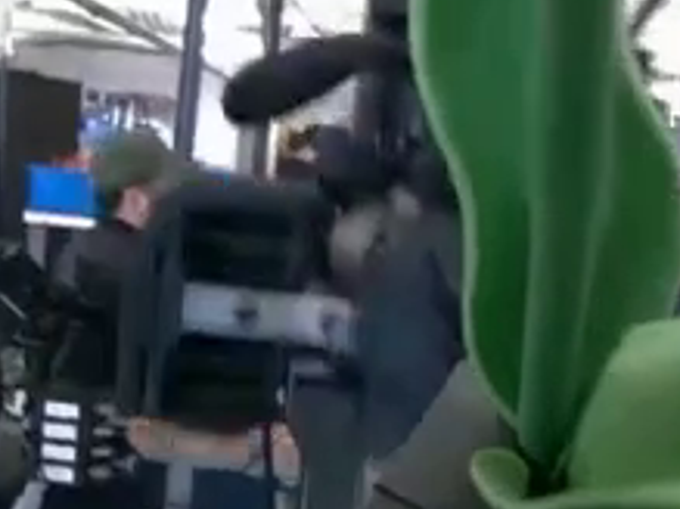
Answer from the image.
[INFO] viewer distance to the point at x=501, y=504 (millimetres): 72
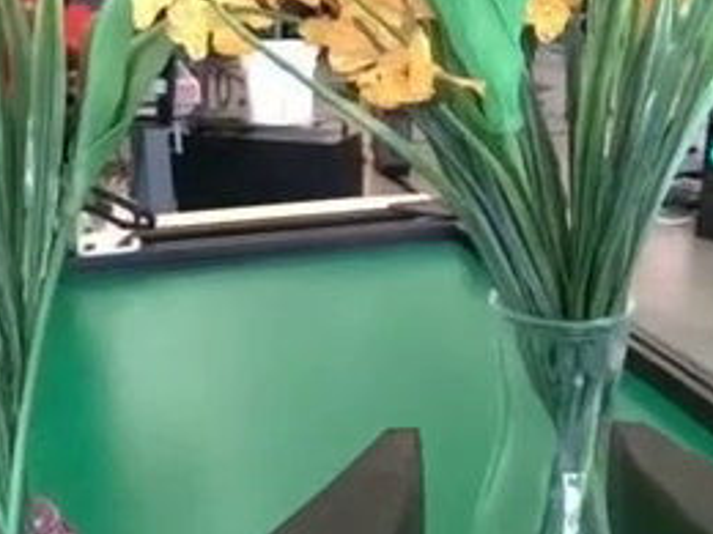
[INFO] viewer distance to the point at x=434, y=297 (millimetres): 693
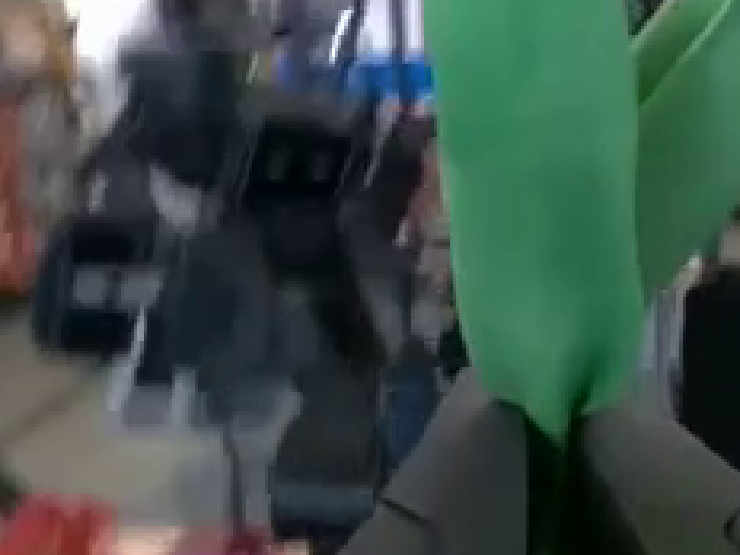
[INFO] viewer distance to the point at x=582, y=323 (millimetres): 93
